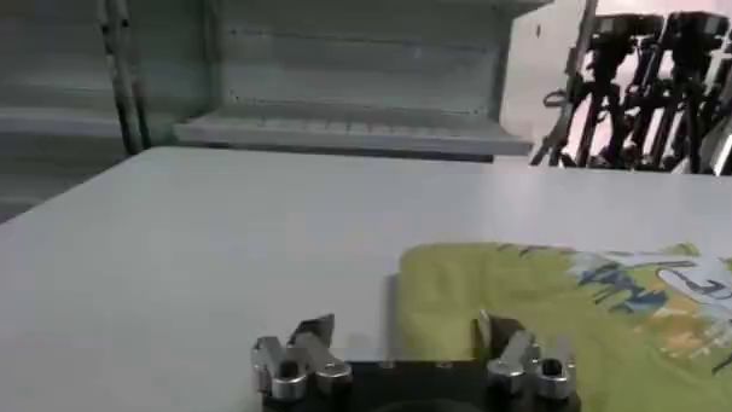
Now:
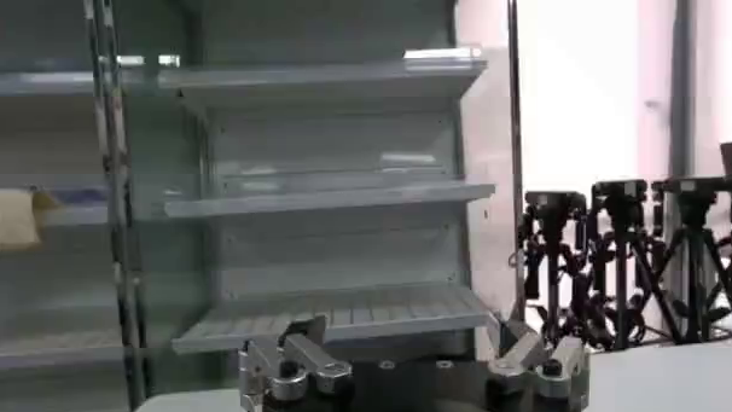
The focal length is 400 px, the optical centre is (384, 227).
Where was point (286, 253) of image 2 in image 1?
[300, 56]
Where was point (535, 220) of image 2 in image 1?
[589, 51]
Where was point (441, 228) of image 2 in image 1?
[478, 51]
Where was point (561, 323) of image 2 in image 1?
[588, 166]
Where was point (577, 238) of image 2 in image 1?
[638, 71]
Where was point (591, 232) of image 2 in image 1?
[653, 69]
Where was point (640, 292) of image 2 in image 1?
[674, 155]
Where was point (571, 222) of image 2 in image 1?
[632, 57]
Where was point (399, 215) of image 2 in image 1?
[432, 27]
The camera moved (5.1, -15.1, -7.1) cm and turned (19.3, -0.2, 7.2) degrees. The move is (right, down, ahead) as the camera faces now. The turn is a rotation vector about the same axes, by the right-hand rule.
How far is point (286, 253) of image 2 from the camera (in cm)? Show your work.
Match in image 1: (300, 56)
Lens distortion: small
Without the rotation = (300, 56) rotated by (-19.3, 0.2, -7.2) degrees = (297, 210)
Parallax in y = 210 - 253 = -43 px
Pixels from centre = 210 - 227 = -17 px
Depth = (focal length * move down - pixels from centre * move ahead) / parallax = (400 * (-15.1) - (-17) * (-7.1)) / (-43) = (-6040 - 120.7) / (-43) = -6160.7 / (-43) = 143.3 cm
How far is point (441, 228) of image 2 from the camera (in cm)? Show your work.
Match in image 1: (478, 51)
Lens distortion: small
Without the rotation = (478, 51) rotated by (-19.3, 0.2, -7.2) degrees = (459, 186)
Parallax in y = 186 - 228 = -42 px
Pixels from centre = 186 - 227 = -41 px
Depth = (focal length * move down - pixels from centre * move ahead) / parallax = (400 * (-15.1) - (-41) * (-7.1)) / (-42) = (-6040 - 291.1) / (-42) = -6331.1 / (-42) = 150.7 cm
